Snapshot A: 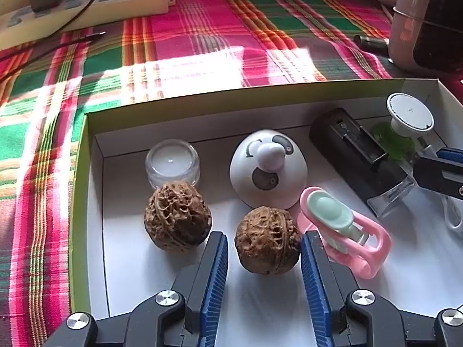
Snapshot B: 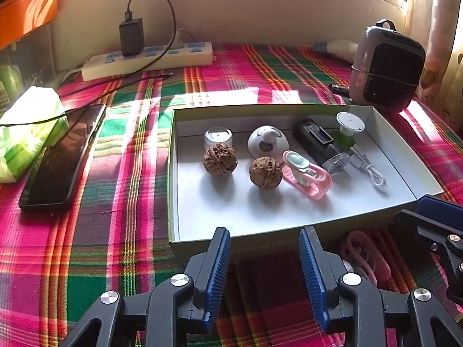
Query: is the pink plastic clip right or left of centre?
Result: right
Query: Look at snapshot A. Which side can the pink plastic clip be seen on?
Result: right
